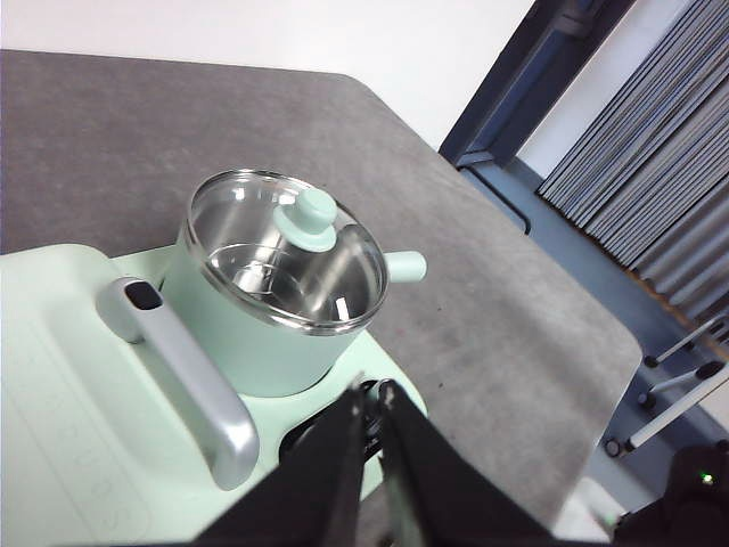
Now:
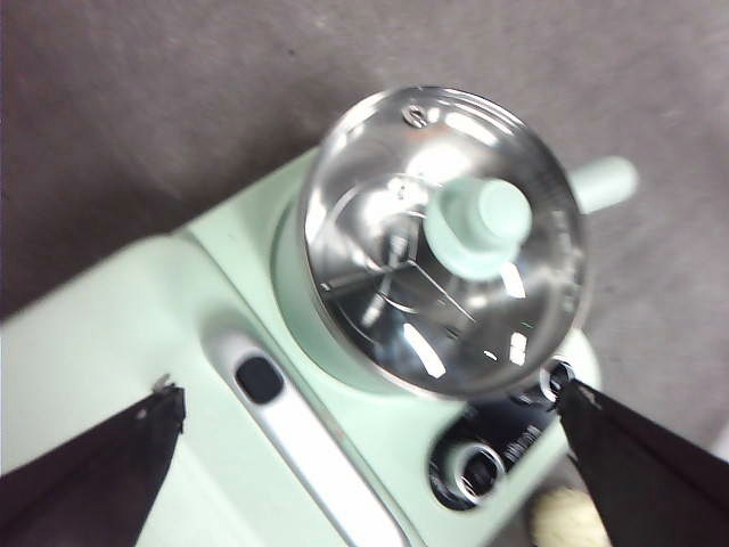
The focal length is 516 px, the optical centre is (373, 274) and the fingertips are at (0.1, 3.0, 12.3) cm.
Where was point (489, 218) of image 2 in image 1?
[312, 199]
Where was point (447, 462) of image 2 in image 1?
[294, 443]
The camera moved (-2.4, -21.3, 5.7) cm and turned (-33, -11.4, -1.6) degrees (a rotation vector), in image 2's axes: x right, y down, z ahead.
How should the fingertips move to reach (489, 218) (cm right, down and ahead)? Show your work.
Same point in image 1: (312, 199)
Lens distortion: small
Corrected for the turn = (312, 199) rotated by (33, 11.4, 1.6) degrees = (423, -179)
Parallax in y = -179 - 218 = -397 px
Pixels from centre = -179 - 274 = -453 px
Depth = (focal length * move down - pixels from centre * move ahead) / parallax = (516 * (-21.3) - (-453) * 5.7) / (-397) = (-10990.8 - (-2582.1)) / (-397) = -8408.7 / (-397) = 21.2 cm
Right of the camera = (x - centre x) * depth / focal length = (489 - 373) * 21.2 / 516 = 4.8 cm
Down from the camera = (y - centre y) * depth / focal length = (218 - 274) * 21.2 / 516 = -2.3 cm
Offset = (right, down, depth) - fingertips = (4.8, -2.3, 21.2) - (0.1, 3.0, 12.3) = (4.7, -5.3, 8.9) cm
Between the fingers? no
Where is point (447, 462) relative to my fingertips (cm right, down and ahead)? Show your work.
Same point in image 1: (294, 443)
Lens distortion: small
Corrected for the turn = (294, 443) rotated by (33, 11.4, 1.6) degrees = (400, 135)
Parallax in y = 135 - 462 = -327 px
Pixels from centre = 135 - 274 = -139 px
Depth = (focal length * move down - pixels from centre * move ahead) / parallax = (516 * (-21.3) - (-139) * 5.7) / (-327) = (-10990.8 - (-792.3)) / (-327) = -10198.5 / (-327) = 31.2 cm
Right of the camera = (x - centre x) * depth / focal length = (447 - 373) * 31.2 / 516 = 4.5 cm
Down from the camera = (y - centre y) * depth / focal length = (462 - 274) * 31.2 / 516 = 11.4 cm
Offset = (right, down, depth) - fingertips = (4.5, 11.4, 31.2) - (0.1, 3.0, 12.3) = (4.4, 8.4, 18.9) cm
Between the fingers? no
